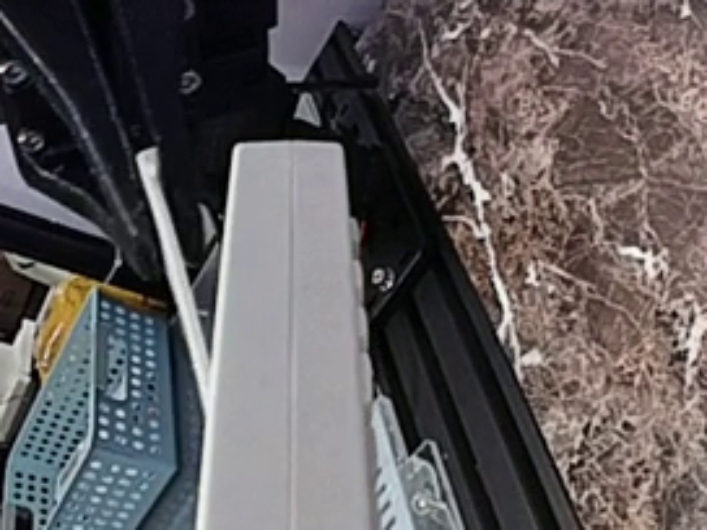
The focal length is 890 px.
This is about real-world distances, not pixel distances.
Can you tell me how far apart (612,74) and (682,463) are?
0.191 m

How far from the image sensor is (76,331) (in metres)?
0.838

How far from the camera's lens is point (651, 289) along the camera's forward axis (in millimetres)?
344

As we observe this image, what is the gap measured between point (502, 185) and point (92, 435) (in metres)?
0.396

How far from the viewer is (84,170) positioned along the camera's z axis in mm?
196

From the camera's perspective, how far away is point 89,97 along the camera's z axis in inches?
6.59

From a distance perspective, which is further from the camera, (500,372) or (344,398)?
(500,372)

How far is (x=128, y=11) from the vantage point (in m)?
0.177

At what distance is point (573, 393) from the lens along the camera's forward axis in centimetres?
36.3

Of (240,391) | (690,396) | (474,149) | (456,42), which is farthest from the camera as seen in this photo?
(456,42)

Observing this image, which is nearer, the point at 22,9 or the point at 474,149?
the point at 22,9

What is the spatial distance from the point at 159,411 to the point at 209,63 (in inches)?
21.92

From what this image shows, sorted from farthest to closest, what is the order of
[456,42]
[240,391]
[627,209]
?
[456,42] → [627,209] → [240,391]

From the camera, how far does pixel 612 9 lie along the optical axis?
0.420 m

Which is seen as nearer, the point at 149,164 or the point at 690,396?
the point at 149,164

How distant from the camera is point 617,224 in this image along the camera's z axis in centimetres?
37.3

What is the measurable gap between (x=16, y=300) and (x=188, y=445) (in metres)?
0.800

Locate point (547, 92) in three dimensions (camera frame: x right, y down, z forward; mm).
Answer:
(100, -89, 446)

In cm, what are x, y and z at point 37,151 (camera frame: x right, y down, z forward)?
(-7.5, -2.8, 20.3)

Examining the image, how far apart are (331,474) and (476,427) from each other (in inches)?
12.72

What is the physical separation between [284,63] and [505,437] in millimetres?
445

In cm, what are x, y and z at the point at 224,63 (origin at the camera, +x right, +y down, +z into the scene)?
(-3.4, -5.4, 23.3)

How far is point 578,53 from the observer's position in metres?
0.432
